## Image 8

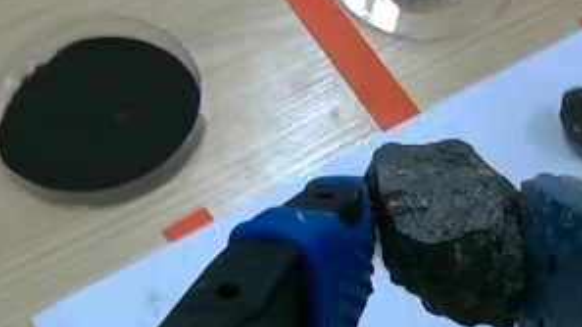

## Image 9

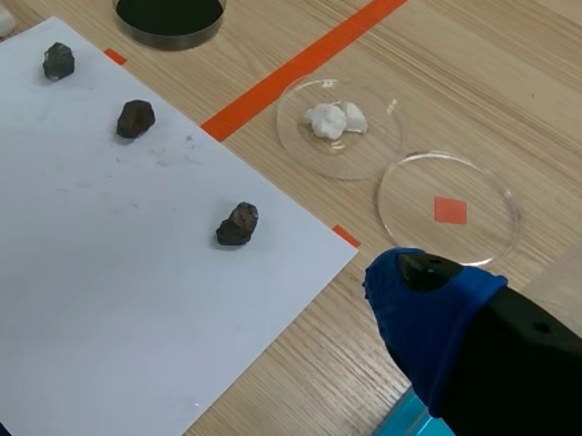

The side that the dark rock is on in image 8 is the right.
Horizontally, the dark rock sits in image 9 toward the left.
